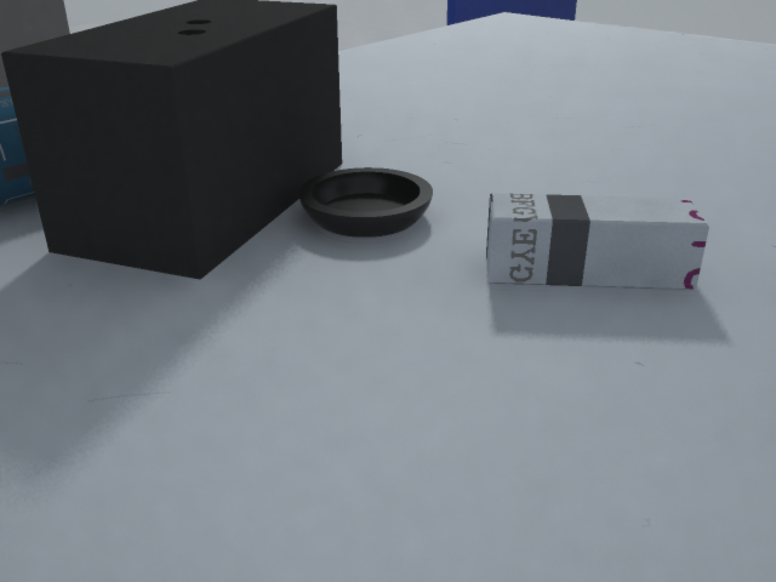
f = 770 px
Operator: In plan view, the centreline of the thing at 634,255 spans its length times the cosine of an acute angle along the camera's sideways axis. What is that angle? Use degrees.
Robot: 5
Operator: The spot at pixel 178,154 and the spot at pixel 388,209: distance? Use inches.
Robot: 3.7
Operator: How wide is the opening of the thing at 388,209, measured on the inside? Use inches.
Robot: 1.7
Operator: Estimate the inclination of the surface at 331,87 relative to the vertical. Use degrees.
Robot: 0
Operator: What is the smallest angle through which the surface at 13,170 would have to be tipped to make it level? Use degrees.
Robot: 81
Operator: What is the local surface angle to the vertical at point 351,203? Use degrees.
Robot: 90
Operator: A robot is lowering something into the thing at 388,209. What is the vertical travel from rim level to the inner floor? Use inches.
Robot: 0.3
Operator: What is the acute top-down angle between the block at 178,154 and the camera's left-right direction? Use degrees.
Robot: 70
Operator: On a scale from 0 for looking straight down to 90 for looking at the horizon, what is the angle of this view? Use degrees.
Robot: 61
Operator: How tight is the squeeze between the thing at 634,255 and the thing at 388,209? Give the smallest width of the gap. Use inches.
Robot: 1.2
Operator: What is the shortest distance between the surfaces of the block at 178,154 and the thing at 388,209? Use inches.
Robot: 0.3
